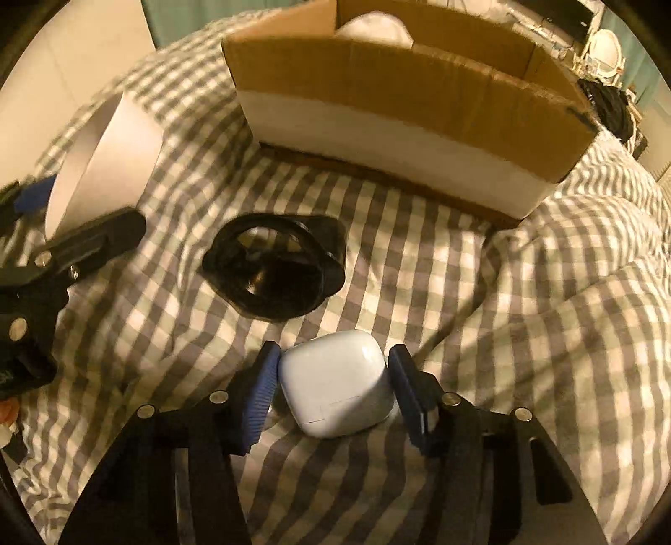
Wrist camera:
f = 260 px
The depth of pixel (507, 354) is 10 centimetres.
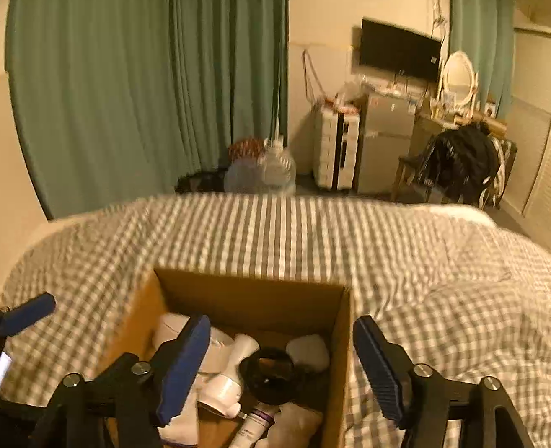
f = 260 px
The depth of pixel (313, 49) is 173 centimetres.
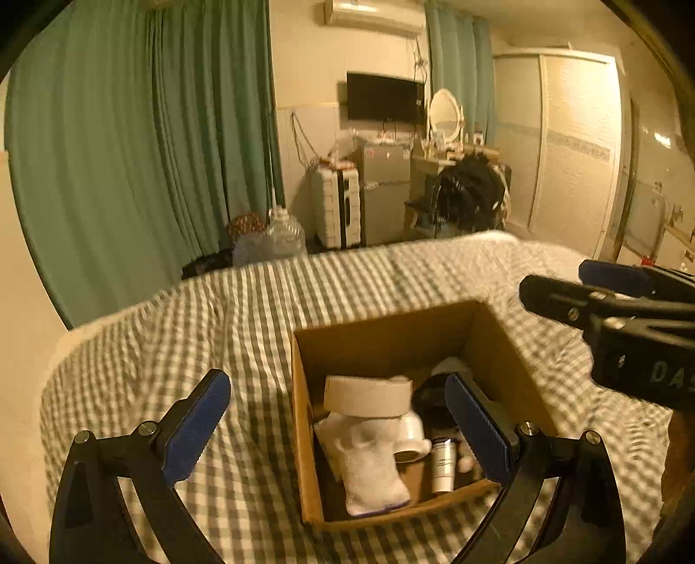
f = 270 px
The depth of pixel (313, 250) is 208 centimetres.
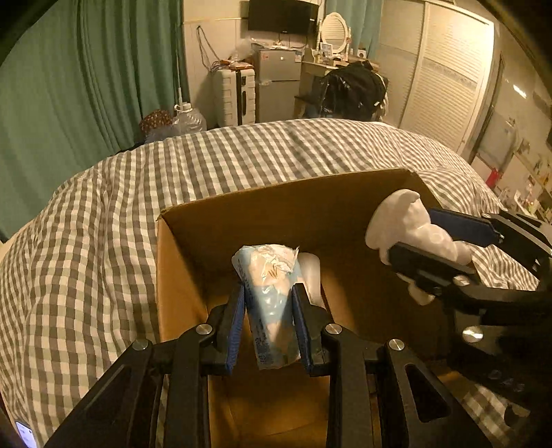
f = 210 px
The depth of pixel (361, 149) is 34 centimetres.
